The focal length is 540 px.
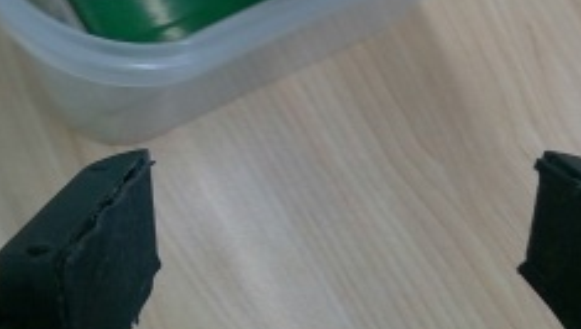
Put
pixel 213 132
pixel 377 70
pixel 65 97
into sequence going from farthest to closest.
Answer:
pixel 377 70, pixel 213 132, pixel 65 97

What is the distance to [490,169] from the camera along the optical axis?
0.260 meters

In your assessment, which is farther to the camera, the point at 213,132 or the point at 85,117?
the point at 213,132

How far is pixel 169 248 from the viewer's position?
0.673ft

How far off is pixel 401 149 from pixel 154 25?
0.142 m

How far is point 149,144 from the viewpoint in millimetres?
211

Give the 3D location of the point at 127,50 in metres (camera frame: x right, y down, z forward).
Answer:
(-0.035, -0.025, 0.115)

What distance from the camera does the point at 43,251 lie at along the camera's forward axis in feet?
0.226

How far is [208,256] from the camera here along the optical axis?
8.23 inches

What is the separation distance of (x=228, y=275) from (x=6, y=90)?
0.107m

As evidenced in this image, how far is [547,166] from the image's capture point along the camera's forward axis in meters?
0.092

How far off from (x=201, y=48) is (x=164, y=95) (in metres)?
0.077

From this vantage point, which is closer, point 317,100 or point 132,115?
point 132,115

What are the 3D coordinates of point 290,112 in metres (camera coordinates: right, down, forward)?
(0.000, -0.022, 0.231)

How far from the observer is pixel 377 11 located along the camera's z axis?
248mm

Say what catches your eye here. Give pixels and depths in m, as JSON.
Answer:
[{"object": "box", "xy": [181, 53], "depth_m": 0.120}]

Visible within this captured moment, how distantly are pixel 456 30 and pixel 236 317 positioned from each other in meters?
0.174

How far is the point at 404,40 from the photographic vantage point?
256 mm
